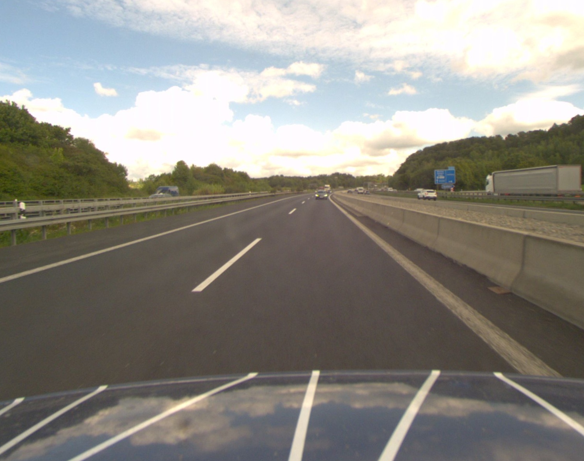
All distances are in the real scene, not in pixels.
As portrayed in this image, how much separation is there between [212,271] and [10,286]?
3.62m

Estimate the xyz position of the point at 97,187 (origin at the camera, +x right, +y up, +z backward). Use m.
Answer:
(-26.39, 6.09, -50.41)

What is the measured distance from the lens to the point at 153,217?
22283 mm

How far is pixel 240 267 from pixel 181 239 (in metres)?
5.43

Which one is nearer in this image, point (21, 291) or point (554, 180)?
point (21, 291)

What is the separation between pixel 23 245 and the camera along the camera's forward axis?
13.4 m

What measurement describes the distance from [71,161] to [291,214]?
37251 millimetres

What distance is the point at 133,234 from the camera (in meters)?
14.7

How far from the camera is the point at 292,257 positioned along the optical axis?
8933 millimetres

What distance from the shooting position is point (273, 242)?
456 inches

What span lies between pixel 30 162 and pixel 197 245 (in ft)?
137

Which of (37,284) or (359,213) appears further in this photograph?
(359,213)

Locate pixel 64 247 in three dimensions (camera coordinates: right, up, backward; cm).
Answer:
(-713, -47, -1188)

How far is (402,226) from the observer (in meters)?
11.8

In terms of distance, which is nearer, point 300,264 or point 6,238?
point 300,264

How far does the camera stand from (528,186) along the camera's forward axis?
41324mm

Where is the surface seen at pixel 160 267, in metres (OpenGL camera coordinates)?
(-2.91, -0.79, -8.34)

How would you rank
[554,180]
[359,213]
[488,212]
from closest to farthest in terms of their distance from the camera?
[488,212] → [359,213] → [554,180]

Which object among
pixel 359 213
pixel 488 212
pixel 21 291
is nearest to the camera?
pixel 21 291

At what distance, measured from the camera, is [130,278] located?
745 centimetres

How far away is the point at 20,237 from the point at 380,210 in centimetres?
1431

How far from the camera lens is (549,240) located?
241 inches

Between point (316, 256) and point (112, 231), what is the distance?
10717 millimetres
